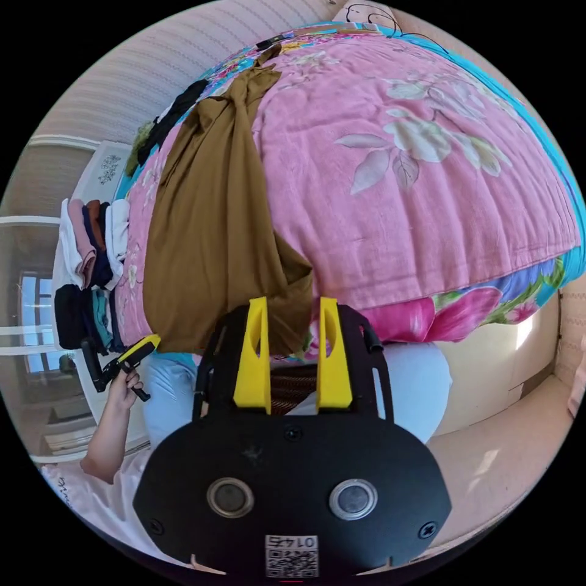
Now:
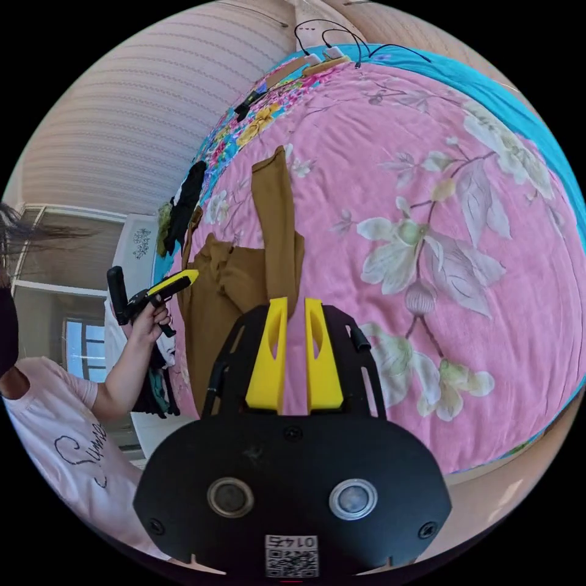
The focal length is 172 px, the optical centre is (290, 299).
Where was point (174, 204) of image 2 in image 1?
[157, 122]
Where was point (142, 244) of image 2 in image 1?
[109, 170]
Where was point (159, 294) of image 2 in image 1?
moved
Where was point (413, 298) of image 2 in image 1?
[429, 104]
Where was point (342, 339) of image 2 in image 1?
on the gripper
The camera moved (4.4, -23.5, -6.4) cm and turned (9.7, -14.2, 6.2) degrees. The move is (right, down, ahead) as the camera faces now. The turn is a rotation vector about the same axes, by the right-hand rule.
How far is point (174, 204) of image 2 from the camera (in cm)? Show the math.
Same point in image 1: (157, 122)
Lens distortion: too large to triangulate
Estimated depth: about 92.3 cm
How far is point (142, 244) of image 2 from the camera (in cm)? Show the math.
Same point in image 1: (109, 170)
Lens distortion: too large to triangulate
Estimated depth: about 120.6 cm
